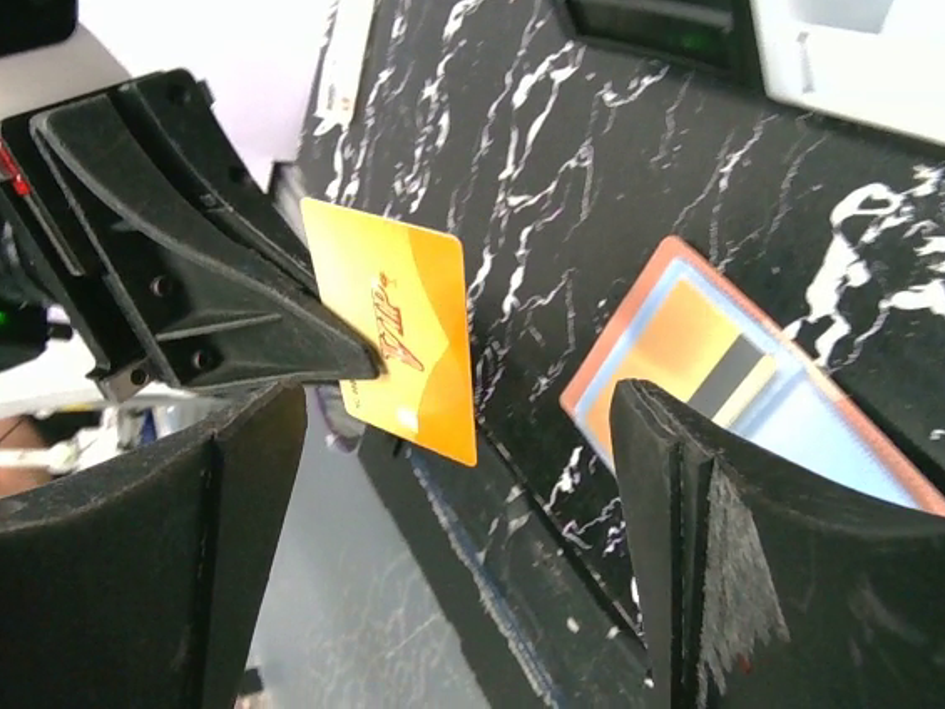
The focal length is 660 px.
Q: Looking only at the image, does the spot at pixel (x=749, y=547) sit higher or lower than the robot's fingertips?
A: lower
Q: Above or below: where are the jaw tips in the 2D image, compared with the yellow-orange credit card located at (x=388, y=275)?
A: below
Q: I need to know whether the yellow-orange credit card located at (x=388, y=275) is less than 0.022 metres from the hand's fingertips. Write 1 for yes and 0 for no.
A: 0
